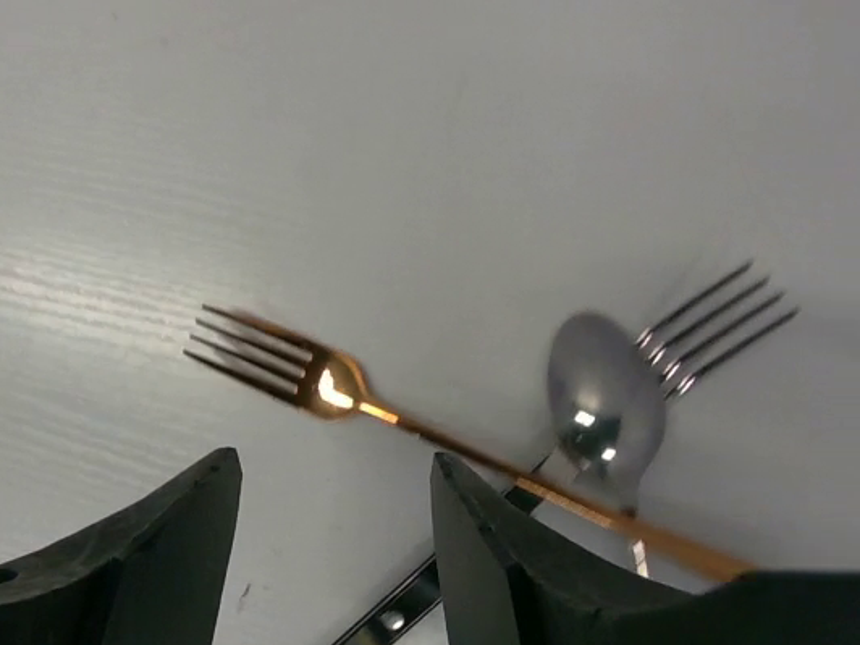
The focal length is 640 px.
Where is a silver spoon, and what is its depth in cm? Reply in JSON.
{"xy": [607, 404], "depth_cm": 20.9}
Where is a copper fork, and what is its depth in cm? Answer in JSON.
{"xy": [311, 382], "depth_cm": 21.8}
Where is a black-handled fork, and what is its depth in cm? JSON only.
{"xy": [375, 639], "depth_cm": 21.7}
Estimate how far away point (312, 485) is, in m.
0.222
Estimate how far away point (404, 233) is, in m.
0.212
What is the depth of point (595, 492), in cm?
21.0
